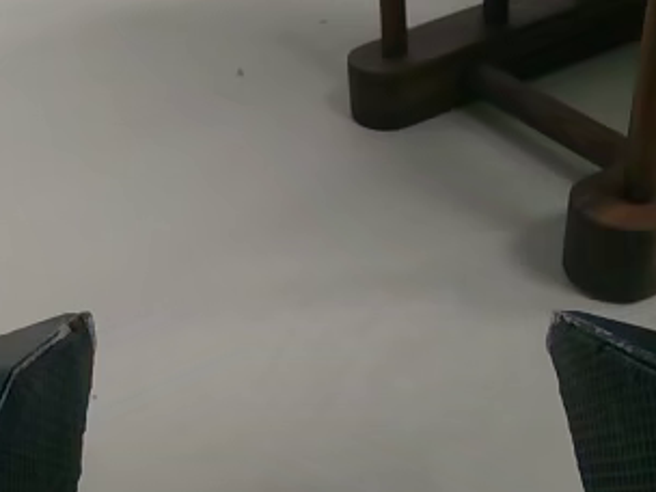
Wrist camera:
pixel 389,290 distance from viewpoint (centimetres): 19.9
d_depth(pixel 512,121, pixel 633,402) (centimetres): 17.4
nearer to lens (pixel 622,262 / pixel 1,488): pixel 1,488
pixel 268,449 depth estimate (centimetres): 15.6
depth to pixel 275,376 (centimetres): 17.5
